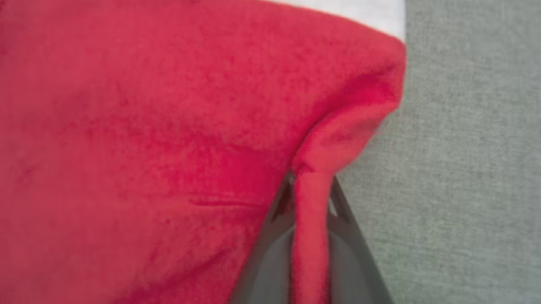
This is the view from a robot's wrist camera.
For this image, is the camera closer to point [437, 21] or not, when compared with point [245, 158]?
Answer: no
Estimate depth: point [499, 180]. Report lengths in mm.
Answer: About 109 millimeters from the camera.
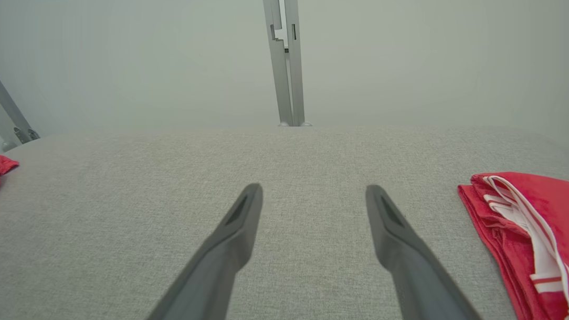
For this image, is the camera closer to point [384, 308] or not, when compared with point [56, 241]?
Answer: yes
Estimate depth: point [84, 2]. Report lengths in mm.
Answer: About 714 millimeters from the camera.
